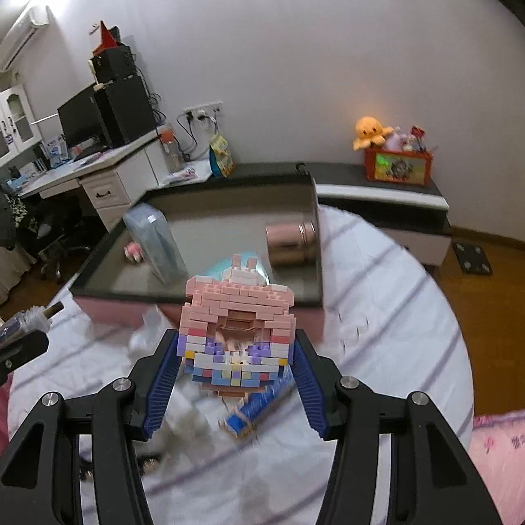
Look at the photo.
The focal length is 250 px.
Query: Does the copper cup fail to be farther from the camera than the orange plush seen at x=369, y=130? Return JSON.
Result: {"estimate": "yes"}
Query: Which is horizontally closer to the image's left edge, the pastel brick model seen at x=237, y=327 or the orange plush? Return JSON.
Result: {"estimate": "the pastel brick model"}
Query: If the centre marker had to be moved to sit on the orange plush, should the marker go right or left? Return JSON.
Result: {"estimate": "right"}
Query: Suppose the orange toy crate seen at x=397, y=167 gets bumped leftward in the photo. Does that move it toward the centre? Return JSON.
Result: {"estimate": "yes"}
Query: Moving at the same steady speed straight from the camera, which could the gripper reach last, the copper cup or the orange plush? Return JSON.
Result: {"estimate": "the orange plush"}
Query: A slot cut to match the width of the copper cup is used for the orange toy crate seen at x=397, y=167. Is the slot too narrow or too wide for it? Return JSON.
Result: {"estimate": "too narrow"}
